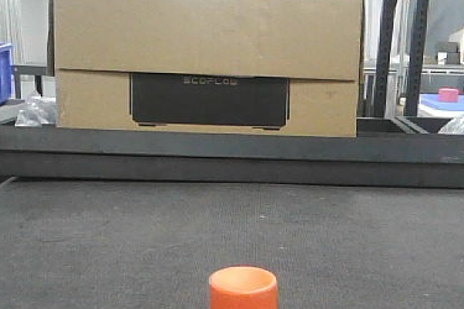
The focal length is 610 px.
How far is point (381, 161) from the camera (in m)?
0.910
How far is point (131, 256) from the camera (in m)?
0.631
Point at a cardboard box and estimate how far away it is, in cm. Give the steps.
Position in the image: (173, 58)
Edges: (54, 53), (359, 66)
Size in pixels = √((359 − 54)² + (66 − 53)²) = 305 px
True size ≈ 44.2 cm
Distance from the camera = focal length × true size ÷ size in pixels = 610 × 44.2 ÷ 305 = 88.4 cm
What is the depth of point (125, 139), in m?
0.887
